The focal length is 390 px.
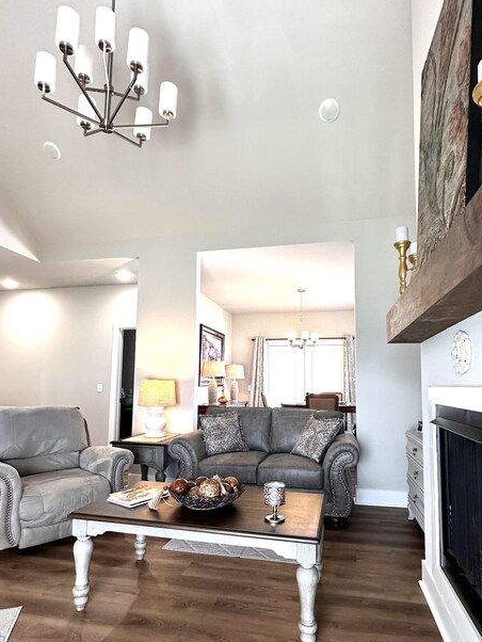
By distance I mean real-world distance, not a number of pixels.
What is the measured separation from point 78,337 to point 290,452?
3.87 m

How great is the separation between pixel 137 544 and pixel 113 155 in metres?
3.57

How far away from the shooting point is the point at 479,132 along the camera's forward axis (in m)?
1.37

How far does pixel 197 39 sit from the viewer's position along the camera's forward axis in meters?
3.30

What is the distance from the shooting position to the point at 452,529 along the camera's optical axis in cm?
178

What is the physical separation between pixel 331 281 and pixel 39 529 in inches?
192

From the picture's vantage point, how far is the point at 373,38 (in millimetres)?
3106

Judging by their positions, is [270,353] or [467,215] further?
[270,353]

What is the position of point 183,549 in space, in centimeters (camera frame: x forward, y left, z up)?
(263, 40, -164)

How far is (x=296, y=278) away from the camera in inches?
235

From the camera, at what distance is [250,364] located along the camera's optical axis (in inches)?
335

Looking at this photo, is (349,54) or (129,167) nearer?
(349,54)

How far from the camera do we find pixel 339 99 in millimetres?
3438

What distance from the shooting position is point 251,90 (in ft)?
11.5

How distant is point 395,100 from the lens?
3.38 m

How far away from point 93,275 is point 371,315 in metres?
3.86

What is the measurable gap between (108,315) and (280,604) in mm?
4892

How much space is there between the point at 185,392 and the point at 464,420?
3.33 metres

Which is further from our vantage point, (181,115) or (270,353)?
(270,353)

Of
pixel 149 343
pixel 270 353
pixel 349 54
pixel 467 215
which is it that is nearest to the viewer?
pixel 467 215

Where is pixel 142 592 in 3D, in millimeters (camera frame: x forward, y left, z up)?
(2066, 552, -1533)

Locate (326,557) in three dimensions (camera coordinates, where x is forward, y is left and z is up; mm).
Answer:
(2538, -605, -1662)

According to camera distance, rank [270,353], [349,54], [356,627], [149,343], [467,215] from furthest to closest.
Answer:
1. [270,353]
2. [149,343]
3. [349,54]
4. [356,627]
5. [467,215]
